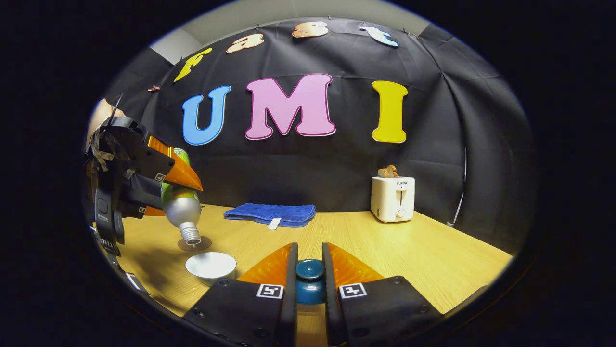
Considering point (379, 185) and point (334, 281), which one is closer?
point (334, 281)

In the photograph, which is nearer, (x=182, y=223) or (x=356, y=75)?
(x=182, y=223)

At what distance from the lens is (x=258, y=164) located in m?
0.652

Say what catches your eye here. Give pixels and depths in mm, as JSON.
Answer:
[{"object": "teacup lid", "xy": [309, 282], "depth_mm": 89}]

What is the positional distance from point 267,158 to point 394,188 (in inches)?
20.22

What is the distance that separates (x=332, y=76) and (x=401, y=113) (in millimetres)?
339

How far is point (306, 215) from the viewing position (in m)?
0.554

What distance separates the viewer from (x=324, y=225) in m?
0.514

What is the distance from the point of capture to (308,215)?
0.560 meters

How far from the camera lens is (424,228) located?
0.355m

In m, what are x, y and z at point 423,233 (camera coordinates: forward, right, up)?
(0.319, 0.326, -0.182)

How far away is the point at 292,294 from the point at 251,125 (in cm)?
67.3

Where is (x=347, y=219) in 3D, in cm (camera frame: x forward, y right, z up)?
(57.3, 15.3, -18.5)

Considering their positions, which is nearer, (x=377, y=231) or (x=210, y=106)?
(x=377, y=231)

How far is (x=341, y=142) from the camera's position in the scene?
0.600 m

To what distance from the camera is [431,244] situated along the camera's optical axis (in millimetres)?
251

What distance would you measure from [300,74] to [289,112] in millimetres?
208

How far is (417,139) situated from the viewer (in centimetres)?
53.5
